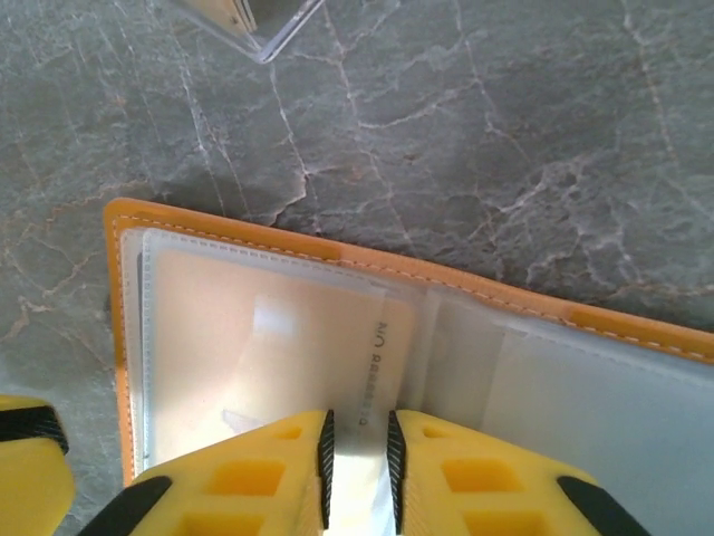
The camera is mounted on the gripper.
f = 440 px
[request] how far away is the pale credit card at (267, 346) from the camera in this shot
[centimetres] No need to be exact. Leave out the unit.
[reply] 9
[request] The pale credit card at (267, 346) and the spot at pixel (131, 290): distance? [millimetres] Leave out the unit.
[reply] 38
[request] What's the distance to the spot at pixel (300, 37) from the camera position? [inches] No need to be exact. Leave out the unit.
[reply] 3
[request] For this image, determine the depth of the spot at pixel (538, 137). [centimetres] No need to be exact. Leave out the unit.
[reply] 7
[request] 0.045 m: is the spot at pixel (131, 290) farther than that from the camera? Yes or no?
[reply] Yes
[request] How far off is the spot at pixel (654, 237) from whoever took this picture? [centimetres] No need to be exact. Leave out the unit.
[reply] 7
